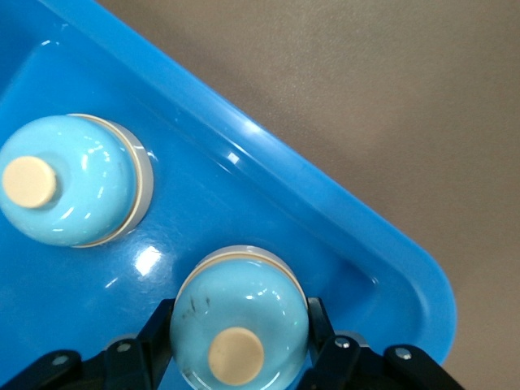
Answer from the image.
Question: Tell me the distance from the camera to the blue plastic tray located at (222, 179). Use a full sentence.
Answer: The range from the camera to the blue plastic tray located at (222, 179) is 16.0 centimetres.

